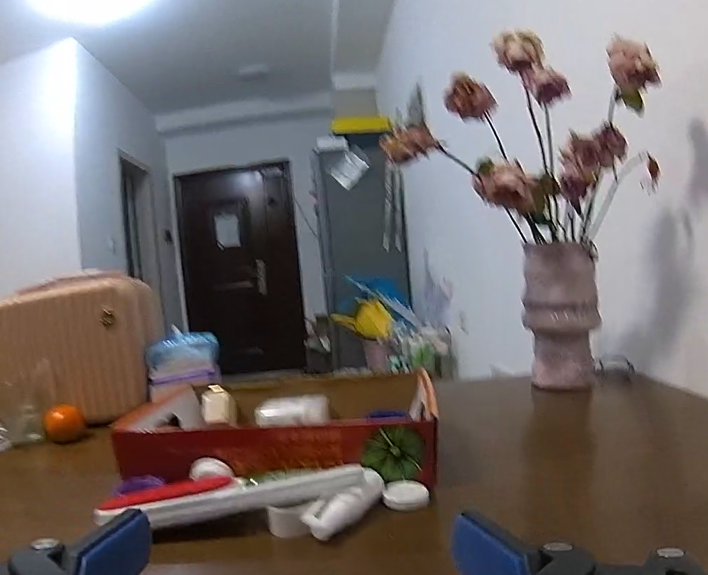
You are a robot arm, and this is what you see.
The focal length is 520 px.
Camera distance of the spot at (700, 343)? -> It's about 2.3 feet away.
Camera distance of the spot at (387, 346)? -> It's about 9.1 feet away.
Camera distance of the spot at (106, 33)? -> It's about 9.3 feet away.
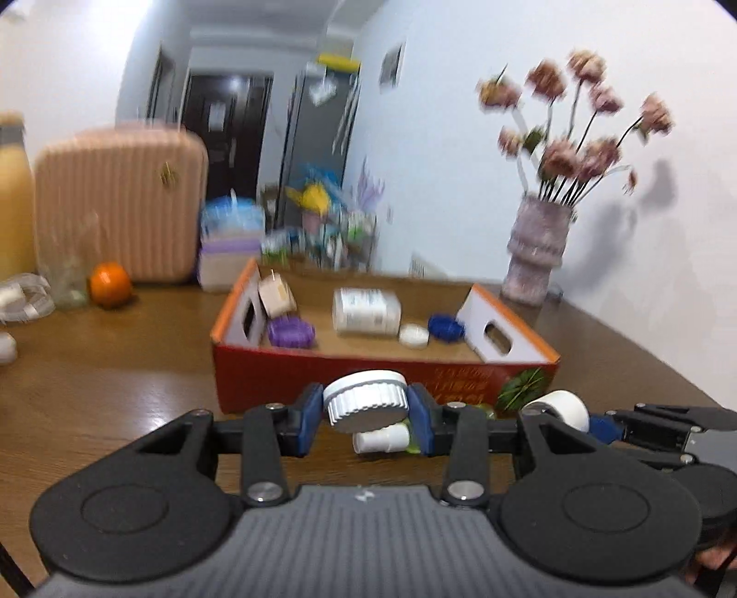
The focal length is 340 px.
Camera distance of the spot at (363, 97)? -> It's about 8.2 feet away.
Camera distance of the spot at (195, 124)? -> It's about 12.1 feet away.
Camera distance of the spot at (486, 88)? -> It's about 1.4 feet away.
